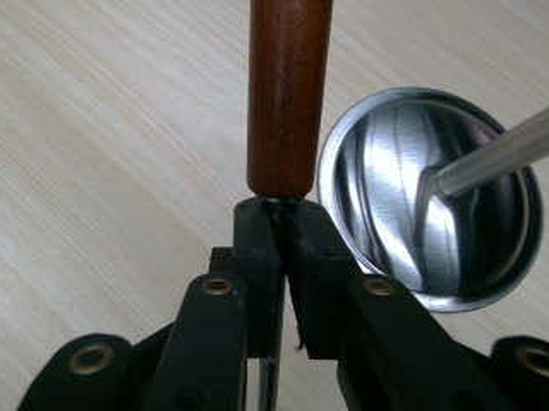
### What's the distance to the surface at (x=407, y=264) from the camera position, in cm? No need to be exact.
Approx. 23 cm.

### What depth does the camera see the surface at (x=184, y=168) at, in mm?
Approx. 223 mm.

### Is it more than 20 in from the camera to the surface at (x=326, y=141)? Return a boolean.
False

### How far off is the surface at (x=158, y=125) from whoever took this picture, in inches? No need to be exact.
Approx. 9 in.

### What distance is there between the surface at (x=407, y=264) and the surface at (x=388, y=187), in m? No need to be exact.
Approx. 0.05 m.

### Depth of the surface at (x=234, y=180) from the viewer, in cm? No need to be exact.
Approx. 23 cm.

